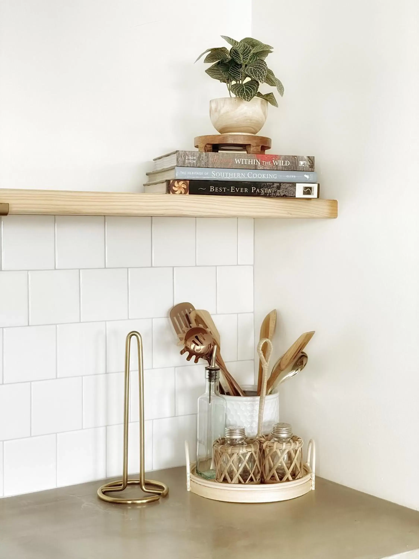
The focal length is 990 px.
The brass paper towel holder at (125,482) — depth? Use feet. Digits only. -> 6.3
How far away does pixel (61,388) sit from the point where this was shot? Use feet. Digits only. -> 6.4
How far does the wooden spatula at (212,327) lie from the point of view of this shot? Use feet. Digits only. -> 6.7
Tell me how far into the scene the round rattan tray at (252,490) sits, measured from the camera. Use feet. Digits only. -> 6.1
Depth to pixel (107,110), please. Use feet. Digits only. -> 6.5
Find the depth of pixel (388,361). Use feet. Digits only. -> 6.0
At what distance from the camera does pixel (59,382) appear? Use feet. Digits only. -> 6.4
